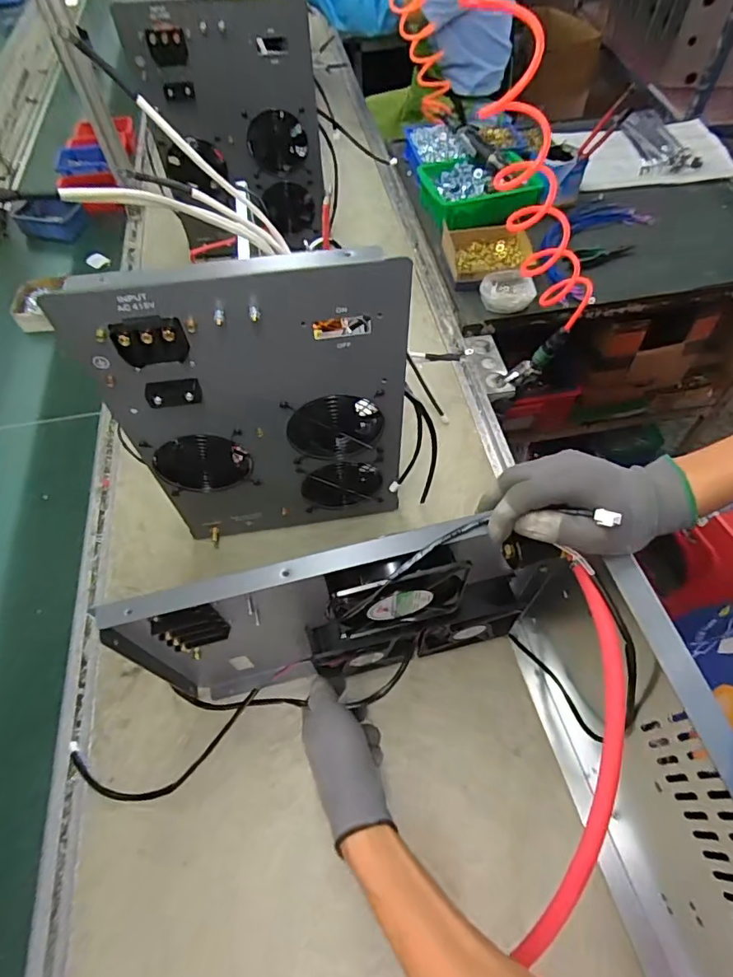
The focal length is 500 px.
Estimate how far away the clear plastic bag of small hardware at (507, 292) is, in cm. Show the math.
Edges: (479, 292), (536, 292)
True size ≈ 11.6 cm
Size in the image = 536 − 479 = 57 px
Distance from the camera = focal length × true size ÷ size in the image = 500 × 11.6 ÷ 57 = 101.8 cm
